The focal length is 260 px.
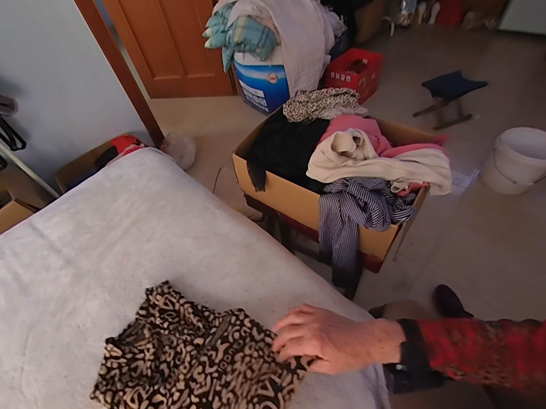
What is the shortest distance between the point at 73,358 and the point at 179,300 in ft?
0.72

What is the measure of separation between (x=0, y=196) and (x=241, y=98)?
158.3 centimetres

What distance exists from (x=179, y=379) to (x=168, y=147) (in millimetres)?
1469

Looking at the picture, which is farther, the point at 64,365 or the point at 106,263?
the point at 106,263

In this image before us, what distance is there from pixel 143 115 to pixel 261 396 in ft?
5.34

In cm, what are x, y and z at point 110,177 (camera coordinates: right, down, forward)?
(-49.5, -8.4, 80.4)

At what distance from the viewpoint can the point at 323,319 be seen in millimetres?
397

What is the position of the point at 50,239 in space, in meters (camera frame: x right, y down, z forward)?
(-0.577, 0.091, 0.683)

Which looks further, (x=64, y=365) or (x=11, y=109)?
(x=11, y=109)

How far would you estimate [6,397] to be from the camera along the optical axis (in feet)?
1.56

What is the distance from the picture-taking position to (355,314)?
1.875 ft

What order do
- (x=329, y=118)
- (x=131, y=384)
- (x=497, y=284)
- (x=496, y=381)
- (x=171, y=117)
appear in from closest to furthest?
(x=496, y=381), (x=131, y=384), (x=329, y=118), (x=497, y=284), (x=171, y=117)

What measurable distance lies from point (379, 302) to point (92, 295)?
0.98 meters

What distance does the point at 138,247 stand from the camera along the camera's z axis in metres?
0.65

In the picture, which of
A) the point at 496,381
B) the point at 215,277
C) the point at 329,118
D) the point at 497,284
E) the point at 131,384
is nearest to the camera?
the point at 496,381

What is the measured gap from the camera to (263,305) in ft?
1.81

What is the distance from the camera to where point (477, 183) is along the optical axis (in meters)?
1.38

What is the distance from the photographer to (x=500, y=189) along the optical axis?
4.316 ft

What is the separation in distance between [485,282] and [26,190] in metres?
2.10

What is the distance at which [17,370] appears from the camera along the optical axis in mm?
500

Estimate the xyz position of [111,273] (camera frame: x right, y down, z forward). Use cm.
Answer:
(-37.6, 16.2, 61.4)

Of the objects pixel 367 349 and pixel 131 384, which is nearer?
pixel 367 349

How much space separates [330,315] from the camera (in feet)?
1.31
